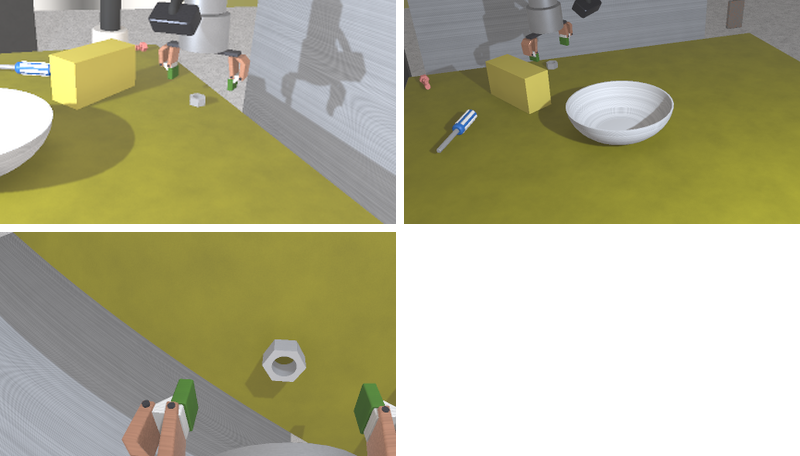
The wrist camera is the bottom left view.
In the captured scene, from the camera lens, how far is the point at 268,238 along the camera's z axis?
14.4 centimetres

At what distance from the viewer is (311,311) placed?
160 mm

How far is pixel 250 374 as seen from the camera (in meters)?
0.20

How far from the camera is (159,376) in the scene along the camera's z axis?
1.959 ft

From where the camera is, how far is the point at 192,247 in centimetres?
16.0

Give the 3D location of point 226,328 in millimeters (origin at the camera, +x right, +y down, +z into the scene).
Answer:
(19, -10, 184)

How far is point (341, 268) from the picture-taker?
0.459 feet

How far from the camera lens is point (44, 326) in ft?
1.65

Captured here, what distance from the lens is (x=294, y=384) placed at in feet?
0.64

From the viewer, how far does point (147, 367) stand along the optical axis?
593 mm
